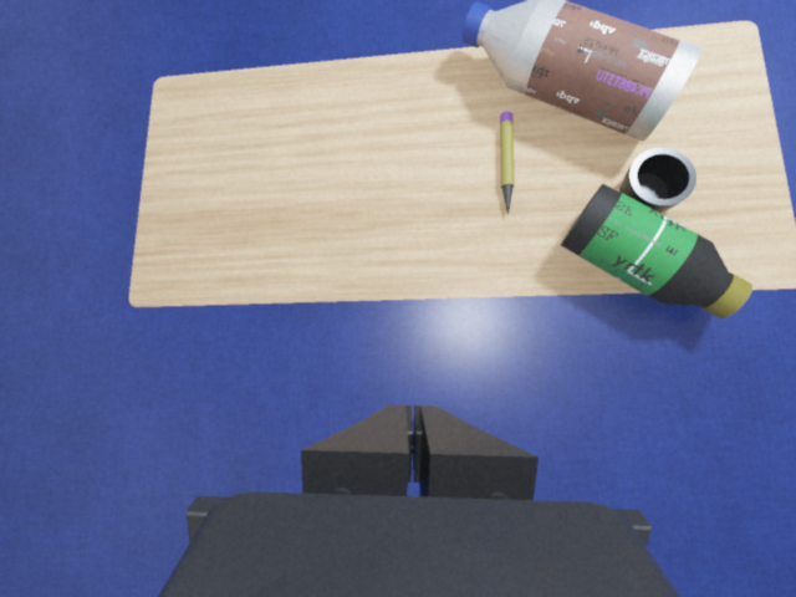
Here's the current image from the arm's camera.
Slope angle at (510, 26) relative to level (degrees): 40
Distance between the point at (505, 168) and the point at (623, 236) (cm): 11.1
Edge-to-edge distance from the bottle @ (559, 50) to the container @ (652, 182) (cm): 1.0
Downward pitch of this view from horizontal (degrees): 77
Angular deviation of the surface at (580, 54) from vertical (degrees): 59
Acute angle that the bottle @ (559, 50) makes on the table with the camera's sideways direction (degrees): 29
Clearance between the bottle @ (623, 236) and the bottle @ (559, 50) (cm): 5.1
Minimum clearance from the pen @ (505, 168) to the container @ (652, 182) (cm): 8.2
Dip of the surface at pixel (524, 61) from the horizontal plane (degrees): 60
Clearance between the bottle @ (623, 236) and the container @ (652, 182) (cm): 0.6
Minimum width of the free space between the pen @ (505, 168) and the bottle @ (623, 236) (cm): 4.7
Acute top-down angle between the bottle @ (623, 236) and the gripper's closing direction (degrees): 33
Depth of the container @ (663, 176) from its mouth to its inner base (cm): 2.6
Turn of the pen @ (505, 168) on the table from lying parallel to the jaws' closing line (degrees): 90
